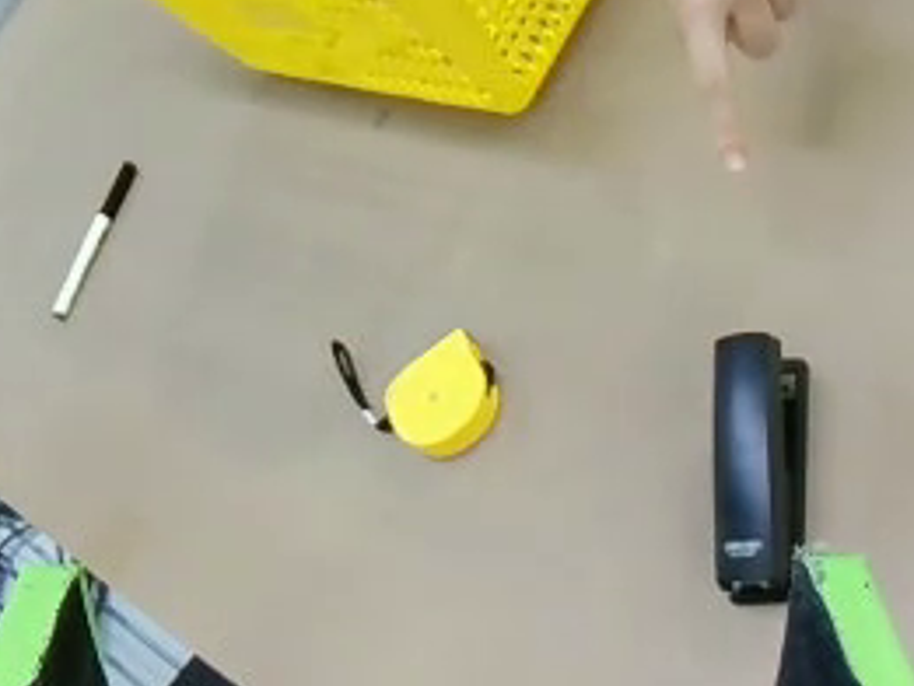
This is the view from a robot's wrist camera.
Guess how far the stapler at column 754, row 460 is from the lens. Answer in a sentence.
The depth is 52.6 centimeters.
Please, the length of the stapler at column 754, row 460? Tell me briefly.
12.0 centimeters end to end.
